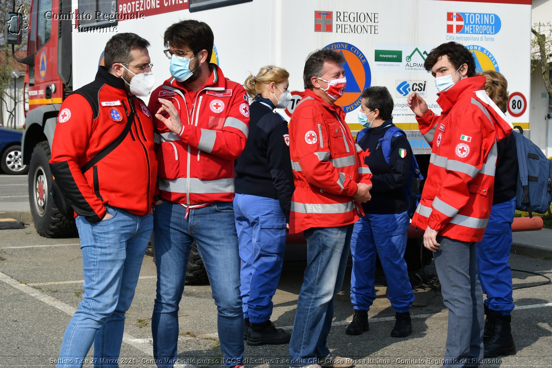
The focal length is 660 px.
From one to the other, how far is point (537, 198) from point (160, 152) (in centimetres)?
261

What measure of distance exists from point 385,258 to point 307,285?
122 cm

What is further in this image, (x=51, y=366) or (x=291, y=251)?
(x=291, y=251)

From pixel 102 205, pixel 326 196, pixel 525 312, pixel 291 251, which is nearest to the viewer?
pixel 102 205

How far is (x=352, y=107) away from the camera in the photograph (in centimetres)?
559

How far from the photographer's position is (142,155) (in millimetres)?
3264

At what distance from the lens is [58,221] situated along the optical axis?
8.37m

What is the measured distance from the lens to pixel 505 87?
451 centimetres

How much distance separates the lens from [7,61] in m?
34.5

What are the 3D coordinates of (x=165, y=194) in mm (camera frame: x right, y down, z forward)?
(-583, 56, 3498)

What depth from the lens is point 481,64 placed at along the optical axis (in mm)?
6078

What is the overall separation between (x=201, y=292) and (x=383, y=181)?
83.4 inches

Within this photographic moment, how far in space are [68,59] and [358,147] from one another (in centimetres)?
537

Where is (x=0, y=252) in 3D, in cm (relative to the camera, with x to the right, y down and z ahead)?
(-314, 78, 757)

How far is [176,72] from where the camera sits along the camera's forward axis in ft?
11.4

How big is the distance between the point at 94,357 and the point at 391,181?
245 cm

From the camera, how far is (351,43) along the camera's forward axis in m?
5.57

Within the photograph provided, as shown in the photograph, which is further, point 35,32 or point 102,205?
point 35,32

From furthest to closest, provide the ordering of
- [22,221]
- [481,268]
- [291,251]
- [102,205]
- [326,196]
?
[22,221] > [291,251] > [481,268] > [326,196] > [102,205]

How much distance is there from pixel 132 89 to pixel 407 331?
2.71m

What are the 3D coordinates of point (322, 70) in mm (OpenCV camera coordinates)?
(270, -658, 3857)

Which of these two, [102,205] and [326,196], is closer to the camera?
[102,205]

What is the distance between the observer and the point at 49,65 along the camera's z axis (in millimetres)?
8734
